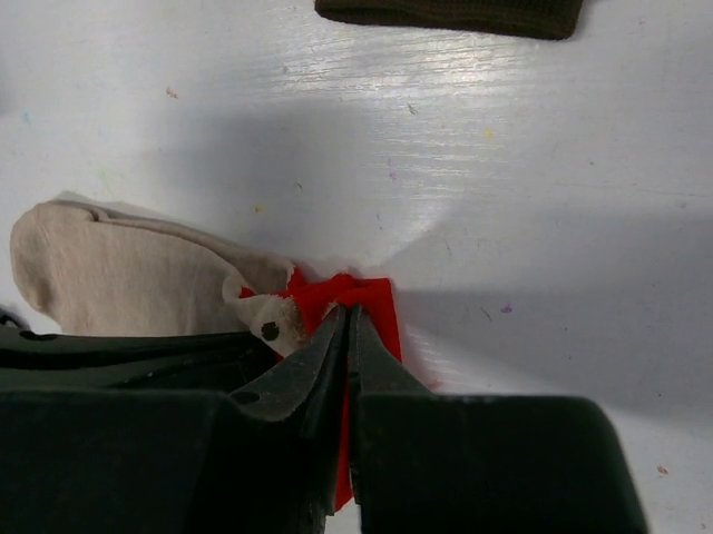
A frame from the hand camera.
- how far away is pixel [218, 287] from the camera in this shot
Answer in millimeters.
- About 181 millimeters.
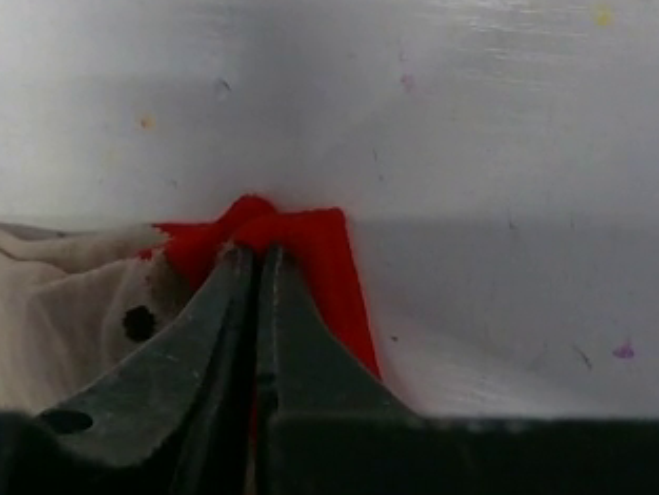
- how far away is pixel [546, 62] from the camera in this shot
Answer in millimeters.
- About 121 millimeters.
